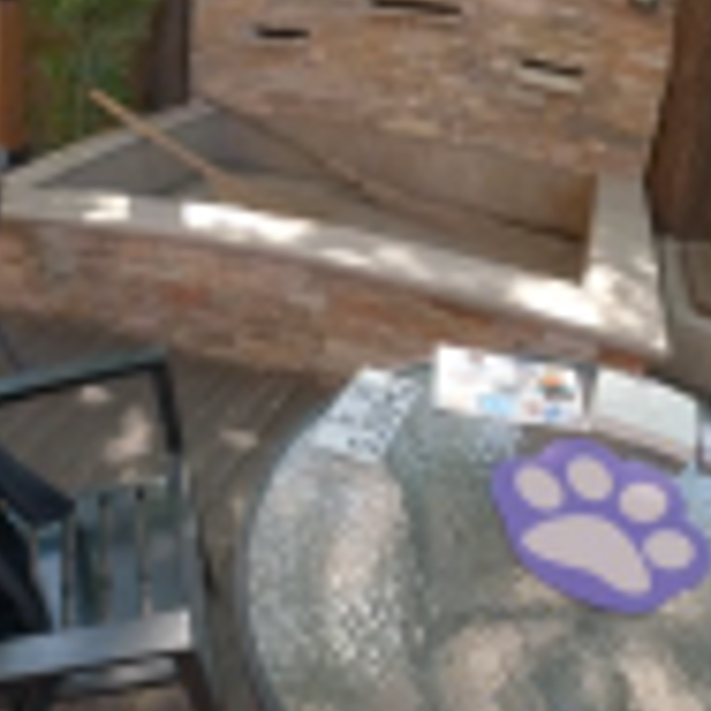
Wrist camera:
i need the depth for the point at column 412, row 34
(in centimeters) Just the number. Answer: 321.1
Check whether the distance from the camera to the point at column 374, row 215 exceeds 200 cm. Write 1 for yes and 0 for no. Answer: 1
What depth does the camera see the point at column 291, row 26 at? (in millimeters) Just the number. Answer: 3384
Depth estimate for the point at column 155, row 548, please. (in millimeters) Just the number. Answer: 1040
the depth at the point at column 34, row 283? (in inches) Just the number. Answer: 93.7
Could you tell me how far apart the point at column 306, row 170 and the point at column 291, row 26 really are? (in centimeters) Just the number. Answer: 88.3
